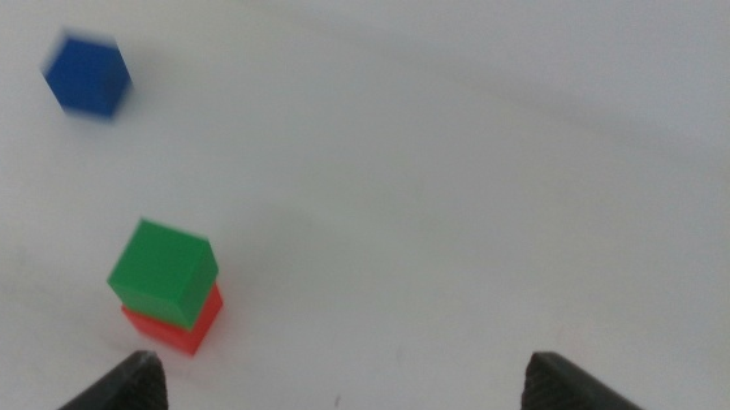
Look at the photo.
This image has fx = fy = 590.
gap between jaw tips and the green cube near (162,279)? 283 mm
